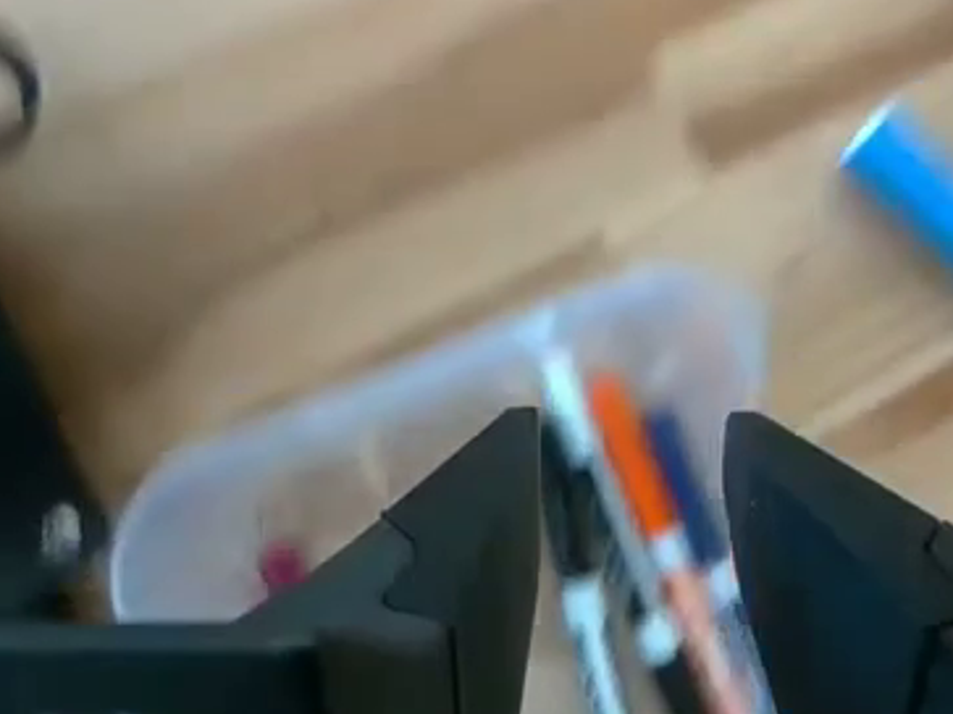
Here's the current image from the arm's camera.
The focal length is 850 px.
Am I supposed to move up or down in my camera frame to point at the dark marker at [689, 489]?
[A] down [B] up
[A] down

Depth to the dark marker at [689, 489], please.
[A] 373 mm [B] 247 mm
[B] 247 mm

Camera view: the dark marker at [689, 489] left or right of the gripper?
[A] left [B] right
[B] right

